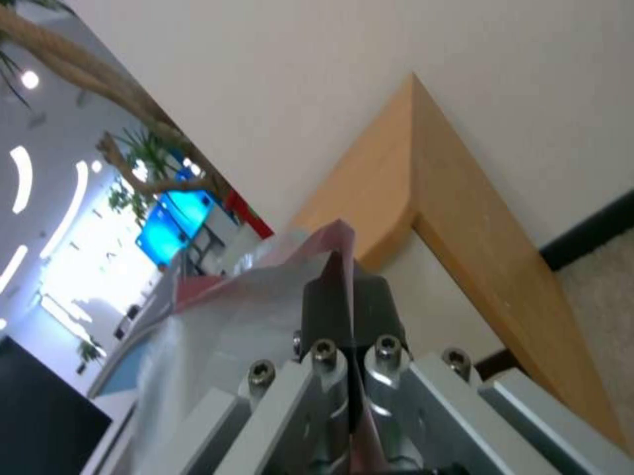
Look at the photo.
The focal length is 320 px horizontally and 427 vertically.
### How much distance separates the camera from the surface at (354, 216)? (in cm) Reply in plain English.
Looks like 39.6 centimetres.

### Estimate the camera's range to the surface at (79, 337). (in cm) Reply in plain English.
The surface at (79, 337) sits about 422.7 centimetres away.

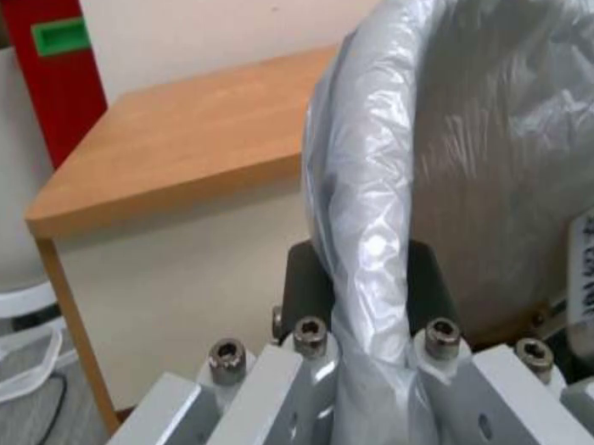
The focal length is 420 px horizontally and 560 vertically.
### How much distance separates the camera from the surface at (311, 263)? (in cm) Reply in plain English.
Looks like 11.8 centimetres.

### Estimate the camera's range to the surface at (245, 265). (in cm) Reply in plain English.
The surface at (245, 265) sits about 36.0 centimetres away.

